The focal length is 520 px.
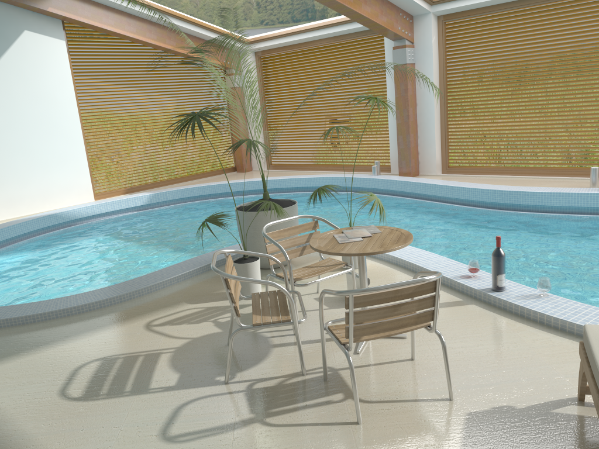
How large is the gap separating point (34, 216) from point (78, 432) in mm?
7630

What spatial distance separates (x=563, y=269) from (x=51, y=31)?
986 cm

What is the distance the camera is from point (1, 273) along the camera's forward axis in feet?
23.5

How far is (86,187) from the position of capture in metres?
10.9

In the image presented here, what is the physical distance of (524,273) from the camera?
17.5ft

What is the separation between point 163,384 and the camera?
3288 mm

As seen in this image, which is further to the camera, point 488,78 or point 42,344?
point 488,78

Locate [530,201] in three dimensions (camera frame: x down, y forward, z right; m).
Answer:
(-0.34, 7.69, 3.43)

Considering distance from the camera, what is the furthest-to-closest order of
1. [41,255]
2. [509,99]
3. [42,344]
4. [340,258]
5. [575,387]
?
1. [509,99]
2. [41,255]
3. [340,258]
4. [42,344]
5. [575,387]

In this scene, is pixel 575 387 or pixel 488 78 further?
pixel 488 78

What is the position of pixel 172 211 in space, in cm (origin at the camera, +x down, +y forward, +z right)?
(-26, 1052, -258)

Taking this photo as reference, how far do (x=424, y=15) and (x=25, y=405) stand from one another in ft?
30.1

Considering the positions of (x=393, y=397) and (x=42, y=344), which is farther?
(x=42, y=344)

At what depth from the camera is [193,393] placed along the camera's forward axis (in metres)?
3.15

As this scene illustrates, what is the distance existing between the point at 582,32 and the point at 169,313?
8.04m

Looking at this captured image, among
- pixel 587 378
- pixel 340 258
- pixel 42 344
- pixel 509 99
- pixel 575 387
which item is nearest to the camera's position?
pixel 587 378

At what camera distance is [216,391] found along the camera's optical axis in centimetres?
314

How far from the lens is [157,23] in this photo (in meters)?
11.4

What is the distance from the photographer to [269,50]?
1278 cm

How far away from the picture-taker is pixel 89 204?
10.3 meters

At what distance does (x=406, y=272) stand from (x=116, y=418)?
2914 millimetres

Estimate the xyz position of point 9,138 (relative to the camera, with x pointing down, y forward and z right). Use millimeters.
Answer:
(-1603, 9701, -5420)

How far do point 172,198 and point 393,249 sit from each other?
868 cm
